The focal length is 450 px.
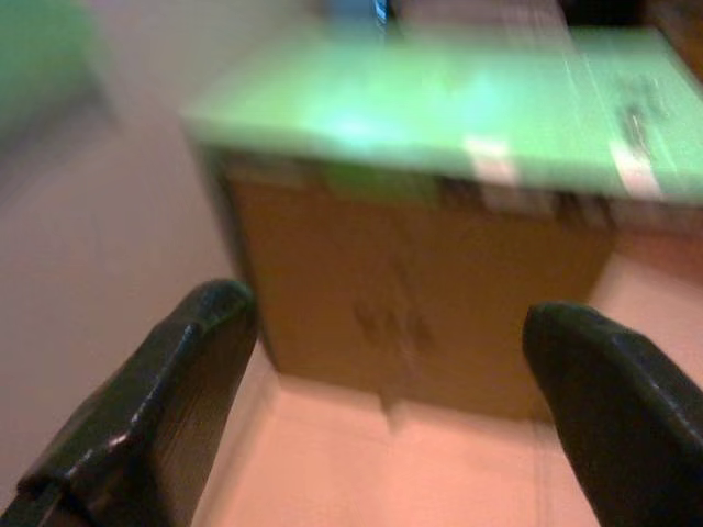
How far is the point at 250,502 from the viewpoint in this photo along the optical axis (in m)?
0.785

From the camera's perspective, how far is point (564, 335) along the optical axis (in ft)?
0.286

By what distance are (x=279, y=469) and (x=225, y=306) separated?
2.687 ft

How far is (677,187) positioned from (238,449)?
781 mm

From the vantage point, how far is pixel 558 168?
17.47 inches

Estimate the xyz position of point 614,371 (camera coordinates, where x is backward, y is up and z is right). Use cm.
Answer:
(-7.2, -1.7, 4.2)

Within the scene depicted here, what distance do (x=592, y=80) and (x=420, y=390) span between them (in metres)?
0.599

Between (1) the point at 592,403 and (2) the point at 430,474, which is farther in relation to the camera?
(2) the point at 430,474

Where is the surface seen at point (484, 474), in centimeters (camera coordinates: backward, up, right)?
(-79.7, -37.4, 23.4)

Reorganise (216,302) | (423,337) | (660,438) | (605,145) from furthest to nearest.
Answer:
(423,337), (605,145), (216,302), (660,438)

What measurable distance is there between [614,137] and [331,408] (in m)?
0.661

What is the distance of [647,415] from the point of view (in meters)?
0.065

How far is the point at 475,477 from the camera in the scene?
79.6 cm

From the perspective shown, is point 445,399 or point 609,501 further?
point 445,399

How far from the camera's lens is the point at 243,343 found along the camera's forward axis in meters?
0.094

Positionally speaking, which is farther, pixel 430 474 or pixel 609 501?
pixel 430 474

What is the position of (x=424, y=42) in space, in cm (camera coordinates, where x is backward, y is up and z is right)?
(-79.5, 40.1, 12.6)

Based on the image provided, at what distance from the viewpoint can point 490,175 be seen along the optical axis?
0.470 metres

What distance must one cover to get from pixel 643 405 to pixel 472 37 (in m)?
0.874

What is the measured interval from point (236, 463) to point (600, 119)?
2.581 ft

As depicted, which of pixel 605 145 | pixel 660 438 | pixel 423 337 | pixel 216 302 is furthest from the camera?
pixel 423 337

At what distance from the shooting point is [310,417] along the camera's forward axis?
85.9cm

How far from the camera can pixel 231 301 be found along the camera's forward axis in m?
0.089
